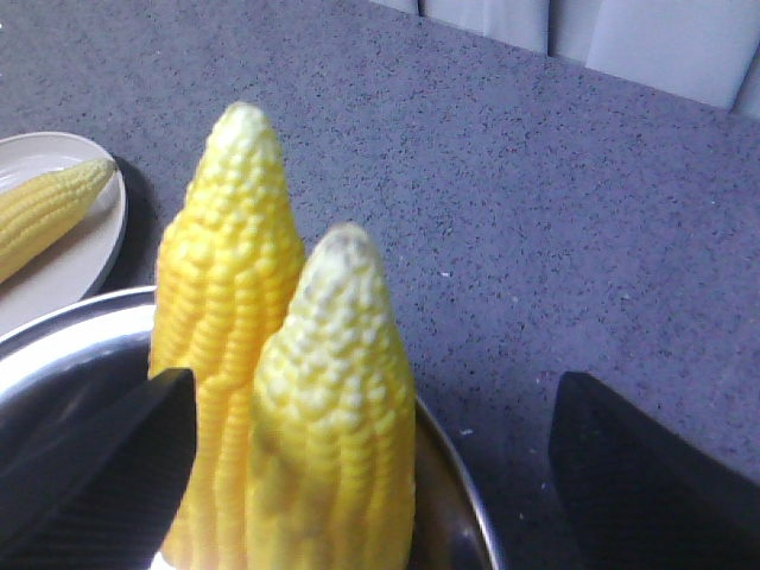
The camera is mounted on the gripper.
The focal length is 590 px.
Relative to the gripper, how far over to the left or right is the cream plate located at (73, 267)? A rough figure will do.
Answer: Left 21 cm
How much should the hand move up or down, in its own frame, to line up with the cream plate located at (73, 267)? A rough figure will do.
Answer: Down 8 cm
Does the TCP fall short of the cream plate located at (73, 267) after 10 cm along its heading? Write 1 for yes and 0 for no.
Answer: 1
